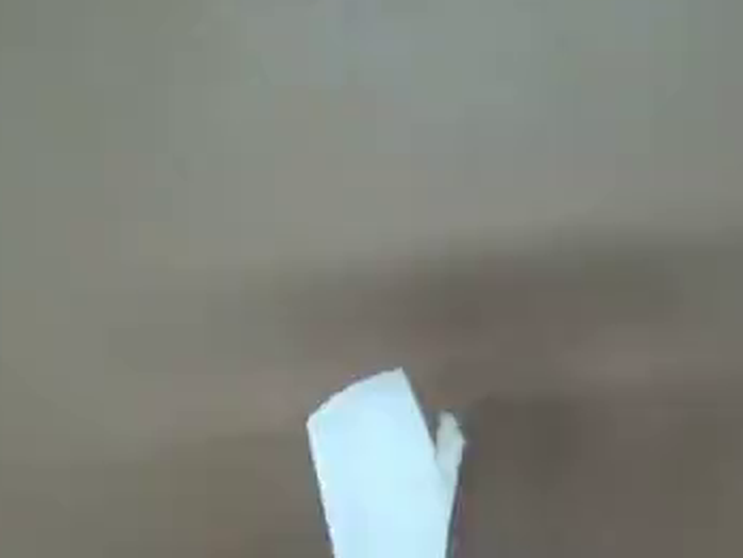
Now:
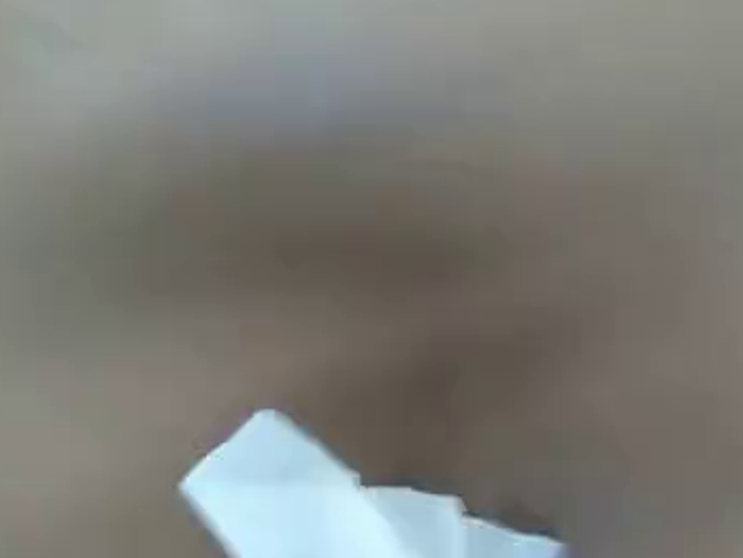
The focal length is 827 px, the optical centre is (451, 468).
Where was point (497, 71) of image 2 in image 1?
[462, 358]
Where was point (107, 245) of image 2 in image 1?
[271, 382]
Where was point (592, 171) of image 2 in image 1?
[496, 410]
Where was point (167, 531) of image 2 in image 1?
[254, 514]
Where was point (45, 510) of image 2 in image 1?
[202, 487]
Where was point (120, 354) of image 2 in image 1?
[260, 428]
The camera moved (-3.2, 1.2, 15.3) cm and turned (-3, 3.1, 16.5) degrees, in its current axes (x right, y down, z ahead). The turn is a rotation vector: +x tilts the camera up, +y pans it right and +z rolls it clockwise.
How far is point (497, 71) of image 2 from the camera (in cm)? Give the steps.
In image 1: (462, 358)
Lens distortion: small
Without the rotation = (462, 358) rotated by (3, -3.1, -16.5) degrees = (379, 322)
Disparity in y = 322 - 71 = 251 px
Pixels from centre = 322 - 468 = -146 px
Depth = (focal length * move down - pixels from centre * move ahead) / disparity = (827 * 1.2 - (-146) * 15.3) / 251 = (992.4 - (-2233.8)) / 251 = 3226.2 / 251 = 12.9 cm
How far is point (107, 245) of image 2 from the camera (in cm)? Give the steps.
In image 1: (271, 382)
Lens distortion: small
Without the rotation = (271, 382) rotated by (3, -3.1, -16.5) degrees = (199, 399)
Disparity in y = 399 - 245 = 154 px
Pixels from centre = 399 - 468 = -69 px
Depth = (focal length * move down - pixels from centre * move ahead) / disparity = (827 * 1.2 - (-69) * 15.3) / 154 = (992.4 - (-1055.7)) / 154 = 2048.1 / 154 = 13.3 cm
